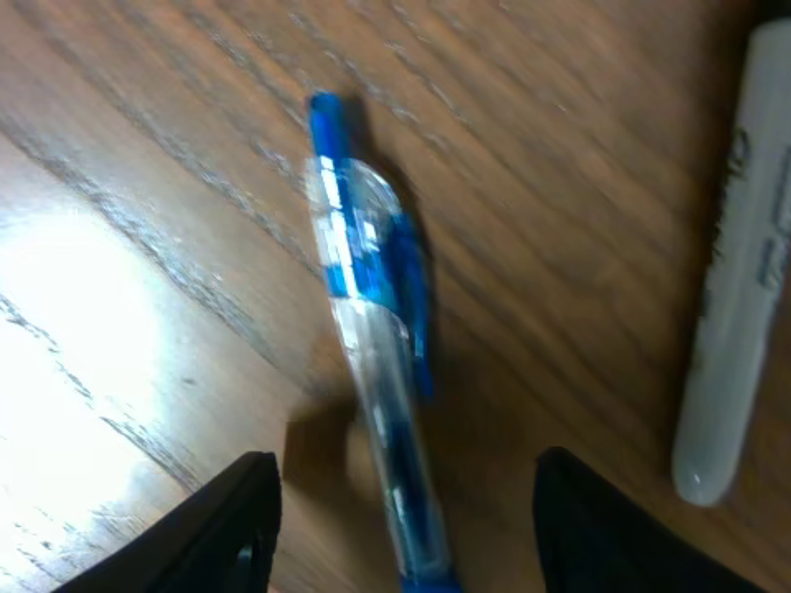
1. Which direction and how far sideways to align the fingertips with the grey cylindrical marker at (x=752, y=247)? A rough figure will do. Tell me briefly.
It comes to 6 cm right.
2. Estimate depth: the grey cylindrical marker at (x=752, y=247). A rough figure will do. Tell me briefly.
9 cm, roughly.
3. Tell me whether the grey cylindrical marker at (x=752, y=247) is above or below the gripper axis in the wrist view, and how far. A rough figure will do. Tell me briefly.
Nudge it 4 cm up.
